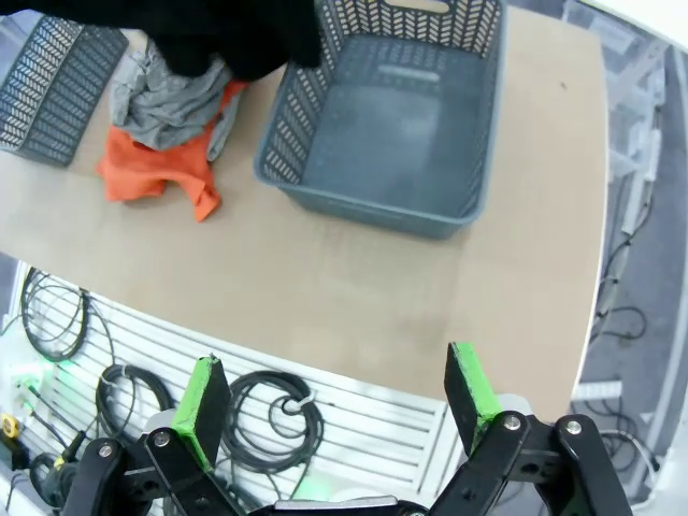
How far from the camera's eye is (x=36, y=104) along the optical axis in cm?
58.9

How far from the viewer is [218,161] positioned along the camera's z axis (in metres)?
0.514

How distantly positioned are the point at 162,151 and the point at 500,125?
17.88 inches

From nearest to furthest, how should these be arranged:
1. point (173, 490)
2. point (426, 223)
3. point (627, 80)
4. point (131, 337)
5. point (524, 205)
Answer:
point (173, 490) → point (426, 223) → point (524, 205) → point (131, 337) → point (627, 80)

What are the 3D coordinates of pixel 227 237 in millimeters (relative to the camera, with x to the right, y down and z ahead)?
(-153, -43, 498)

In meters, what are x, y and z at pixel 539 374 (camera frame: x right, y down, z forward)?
(0.233, 0.126, 0.419)

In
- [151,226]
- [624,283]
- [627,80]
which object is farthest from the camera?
[624,283]

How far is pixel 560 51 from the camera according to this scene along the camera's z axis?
0.463 m

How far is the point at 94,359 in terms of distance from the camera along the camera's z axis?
2.185ft

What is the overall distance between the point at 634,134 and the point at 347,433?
5.256 feet

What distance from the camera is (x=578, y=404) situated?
116.2 centimetres

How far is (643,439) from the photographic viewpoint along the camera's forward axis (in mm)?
1091

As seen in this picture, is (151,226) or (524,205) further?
(151,226)

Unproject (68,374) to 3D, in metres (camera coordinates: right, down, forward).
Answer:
(-0.592, 0.225, 0.672)

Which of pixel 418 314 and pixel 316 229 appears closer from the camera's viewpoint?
pixel 418 314

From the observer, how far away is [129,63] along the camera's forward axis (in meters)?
0.448

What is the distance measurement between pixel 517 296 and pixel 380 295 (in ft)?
0.543

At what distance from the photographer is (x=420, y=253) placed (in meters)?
0.458

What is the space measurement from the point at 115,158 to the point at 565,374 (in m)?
0.674

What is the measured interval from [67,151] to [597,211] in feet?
2.738

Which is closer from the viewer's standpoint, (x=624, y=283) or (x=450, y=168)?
(x=450, y=168)

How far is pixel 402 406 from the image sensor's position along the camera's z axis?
1.881 feet

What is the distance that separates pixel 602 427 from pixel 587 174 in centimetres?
116.9
